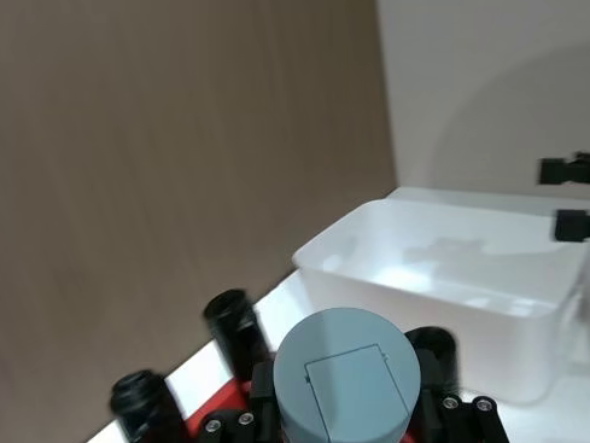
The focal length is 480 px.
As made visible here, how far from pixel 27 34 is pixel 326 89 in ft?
1.518

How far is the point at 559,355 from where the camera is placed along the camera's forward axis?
495mm

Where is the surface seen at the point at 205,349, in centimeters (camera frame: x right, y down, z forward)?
(-11.7, 16.9, 63.7)

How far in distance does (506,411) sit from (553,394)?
53 millimetres

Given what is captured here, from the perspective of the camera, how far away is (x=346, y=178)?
2.864 ft

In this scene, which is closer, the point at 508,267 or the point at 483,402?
the point at 483,402

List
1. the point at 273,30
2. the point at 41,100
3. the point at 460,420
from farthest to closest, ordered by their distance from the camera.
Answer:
the point at 273,30
the point at 41,100
the point at 460,420

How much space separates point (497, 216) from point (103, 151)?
467mm

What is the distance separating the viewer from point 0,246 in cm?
44.4

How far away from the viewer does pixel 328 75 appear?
796 millimetres

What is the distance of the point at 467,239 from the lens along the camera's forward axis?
61.8 centimetres

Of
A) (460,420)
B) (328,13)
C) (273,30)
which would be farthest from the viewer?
(328,13)

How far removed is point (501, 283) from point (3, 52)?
60.2 cm

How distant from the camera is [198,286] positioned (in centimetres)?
62.8

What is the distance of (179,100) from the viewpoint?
57.3cm

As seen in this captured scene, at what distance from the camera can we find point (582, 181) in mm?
320

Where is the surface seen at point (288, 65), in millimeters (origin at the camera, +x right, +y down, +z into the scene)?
(-8, -234, 716)

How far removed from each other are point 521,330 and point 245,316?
238 millimetres

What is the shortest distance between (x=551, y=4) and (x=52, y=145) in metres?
0.724

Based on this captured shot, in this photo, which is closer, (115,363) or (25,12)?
(25,12)

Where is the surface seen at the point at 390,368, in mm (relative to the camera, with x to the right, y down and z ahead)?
(33, 50, 161)

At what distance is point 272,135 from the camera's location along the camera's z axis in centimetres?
70.4

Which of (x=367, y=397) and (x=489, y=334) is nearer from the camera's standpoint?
(x=367, y=397)
